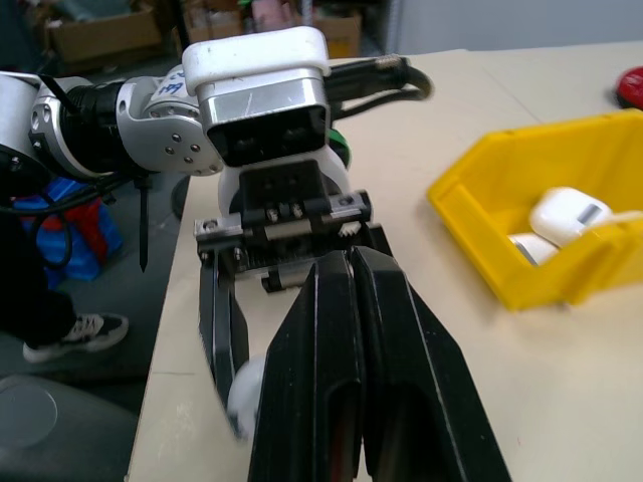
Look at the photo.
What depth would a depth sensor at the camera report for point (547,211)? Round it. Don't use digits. Thirty-two centimetres.
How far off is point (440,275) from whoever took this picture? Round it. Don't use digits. Thirty-two centimetres.
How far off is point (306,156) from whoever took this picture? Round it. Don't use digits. Seventeen centimetres.
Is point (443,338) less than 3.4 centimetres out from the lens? No.
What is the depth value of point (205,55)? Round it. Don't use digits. Thirteen centimetres.
